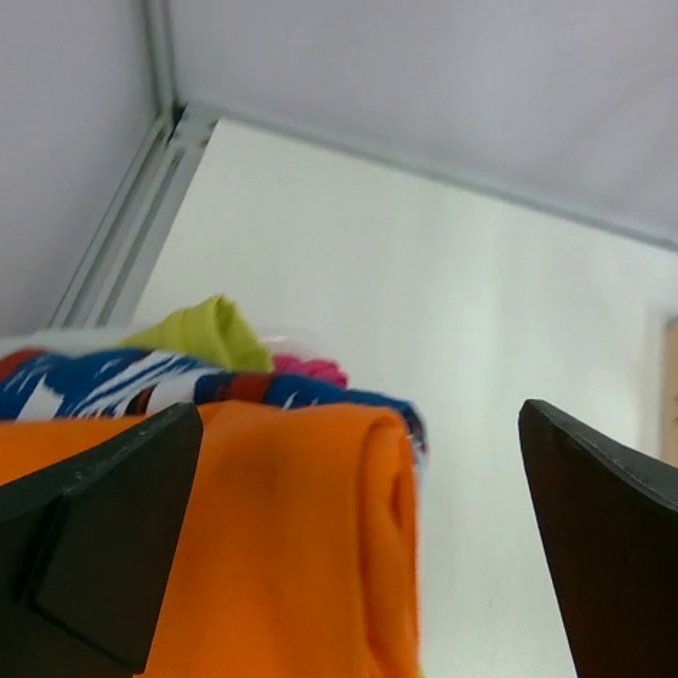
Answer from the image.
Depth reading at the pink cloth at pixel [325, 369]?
The pink cloth at pixel [325, 369] sits about 373mm away.

